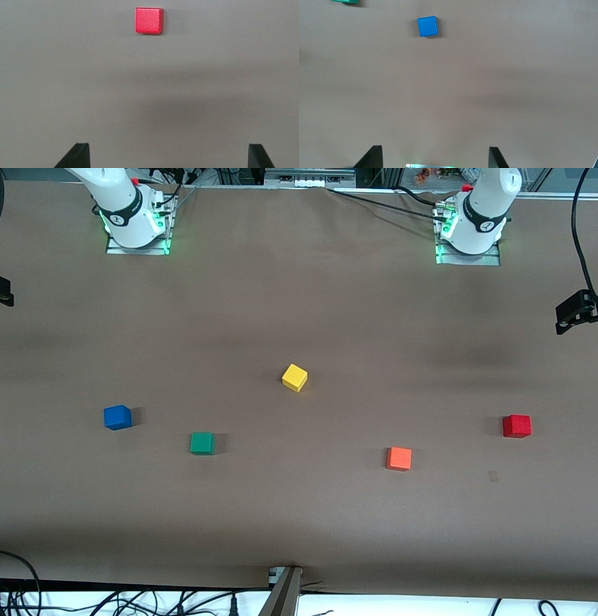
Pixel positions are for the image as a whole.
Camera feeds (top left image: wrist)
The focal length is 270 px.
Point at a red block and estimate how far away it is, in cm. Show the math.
Pixel: (149, 20)
Edges: (149, 7), (149, 34)
Size in the image = 34 - 7 = 27 px
Real size ≈ 5.2 cm
Distance = focal length × real size / size in the image = 270 × 5.2 / 27 = 52.0 cm
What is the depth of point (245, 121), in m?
0.598
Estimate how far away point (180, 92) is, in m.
0.590
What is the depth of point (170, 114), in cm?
59.9
